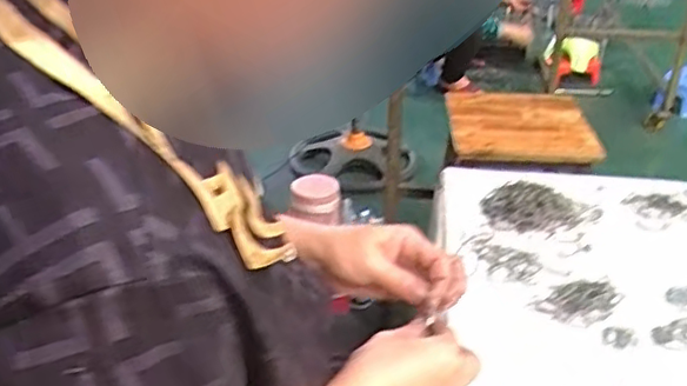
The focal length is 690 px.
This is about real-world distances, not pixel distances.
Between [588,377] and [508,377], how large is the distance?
7.2 centimetres

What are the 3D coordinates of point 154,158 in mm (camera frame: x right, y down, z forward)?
(-73, -13, 267)

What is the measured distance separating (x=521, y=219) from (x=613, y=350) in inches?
8.73

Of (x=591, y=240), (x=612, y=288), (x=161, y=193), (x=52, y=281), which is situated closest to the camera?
(x=52, y=281)

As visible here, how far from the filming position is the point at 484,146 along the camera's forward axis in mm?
1487

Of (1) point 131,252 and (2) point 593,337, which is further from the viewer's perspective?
(2) point 593,337

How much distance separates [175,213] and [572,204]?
0.719 m

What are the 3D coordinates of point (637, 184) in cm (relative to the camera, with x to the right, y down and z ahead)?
(39.4, -1.2, 92.9)

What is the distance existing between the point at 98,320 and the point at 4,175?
0.210 ft

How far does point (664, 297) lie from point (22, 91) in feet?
2.171

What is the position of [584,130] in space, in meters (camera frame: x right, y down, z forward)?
(0.547, -0.143, 1.574)

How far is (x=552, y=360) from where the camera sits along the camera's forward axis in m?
0.641

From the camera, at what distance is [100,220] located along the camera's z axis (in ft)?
0.775

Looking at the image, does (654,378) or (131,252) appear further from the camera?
(654,378)

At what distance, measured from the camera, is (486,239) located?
2.662 feet

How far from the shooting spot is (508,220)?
0.843 metres

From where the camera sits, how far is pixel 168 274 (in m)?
0.238

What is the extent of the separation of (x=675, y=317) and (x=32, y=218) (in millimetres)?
644

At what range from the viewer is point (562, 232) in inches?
32.77

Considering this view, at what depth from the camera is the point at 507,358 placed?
64.3 cm

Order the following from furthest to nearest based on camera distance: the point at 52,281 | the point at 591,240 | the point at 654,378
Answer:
the point at 591,240, the point at 654,378, the point at 52,281

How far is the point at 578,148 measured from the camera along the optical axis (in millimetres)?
1524

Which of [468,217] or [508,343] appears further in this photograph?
[468,217]
